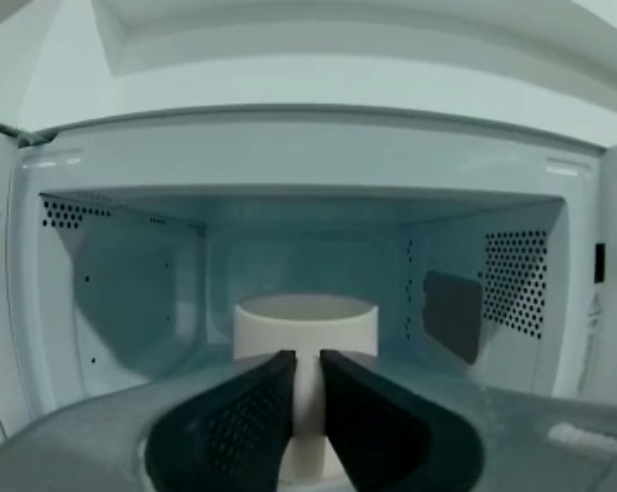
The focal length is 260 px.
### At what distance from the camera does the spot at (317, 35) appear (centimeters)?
44 cm

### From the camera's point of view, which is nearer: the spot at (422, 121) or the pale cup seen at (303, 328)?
the spot at (422, 121)

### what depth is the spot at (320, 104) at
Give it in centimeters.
10 cm

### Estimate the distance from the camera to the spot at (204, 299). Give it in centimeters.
36 cm

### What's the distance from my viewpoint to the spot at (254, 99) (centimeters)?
45 cm

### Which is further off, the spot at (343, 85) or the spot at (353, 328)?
the spot at (343, 85)

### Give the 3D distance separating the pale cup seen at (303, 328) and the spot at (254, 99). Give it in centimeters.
47 cm

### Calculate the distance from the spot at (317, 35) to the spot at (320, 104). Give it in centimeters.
51 cm

